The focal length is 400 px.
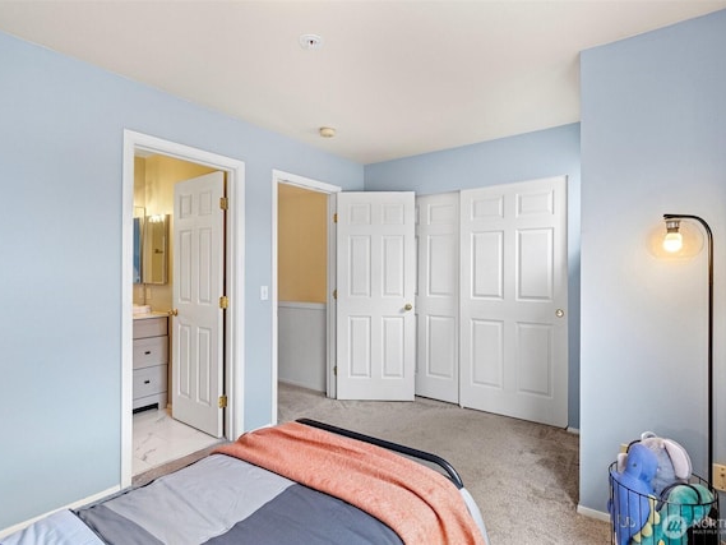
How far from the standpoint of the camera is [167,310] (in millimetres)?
3917

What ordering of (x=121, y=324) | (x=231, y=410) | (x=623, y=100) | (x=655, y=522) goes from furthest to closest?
(x=231, y=410)
(x=121, y=324)
(x=623, y=100)
(x=655, y=522)

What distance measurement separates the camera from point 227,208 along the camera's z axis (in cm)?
303

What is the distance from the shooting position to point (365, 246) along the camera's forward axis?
393 cm

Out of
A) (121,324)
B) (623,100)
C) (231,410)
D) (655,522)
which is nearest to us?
(655,522)

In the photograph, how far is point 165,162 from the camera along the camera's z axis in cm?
401

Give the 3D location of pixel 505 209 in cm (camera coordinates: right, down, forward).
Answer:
(124, -54, 344)

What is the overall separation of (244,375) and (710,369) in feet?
9.08

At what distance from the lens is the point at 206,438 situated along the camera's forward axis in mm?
3068

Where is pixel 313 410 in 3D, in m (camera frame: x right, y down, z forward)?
(-0.45, 1.26, 3.67)

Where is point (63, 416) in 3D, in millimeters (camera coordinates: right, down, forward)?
(-1553, 748, 2114)

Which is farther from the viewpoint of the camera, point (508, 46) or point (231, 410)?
point (231, 410)

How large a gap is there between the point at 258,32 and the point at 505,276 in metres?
2.60

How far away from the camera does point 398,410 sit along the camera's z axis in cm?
363

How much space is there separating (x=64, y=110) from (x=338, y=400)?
10.1 ft

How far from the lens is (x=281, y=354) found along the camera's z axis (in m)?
4.67

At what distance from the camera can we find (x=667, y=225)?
5.67 feet

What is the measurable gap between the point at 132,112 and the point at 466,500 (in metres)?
2.65

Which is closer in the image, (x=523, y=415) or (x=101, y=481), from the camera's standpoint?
(x=101, y=481)

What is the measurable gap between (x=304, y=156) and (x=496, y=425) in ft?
9.23

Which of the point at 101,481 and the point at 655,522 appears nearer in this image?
the point at 655,522

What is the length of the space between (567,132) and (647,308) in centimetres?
178

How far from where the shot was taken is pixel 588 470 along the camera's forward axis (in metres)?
2.03
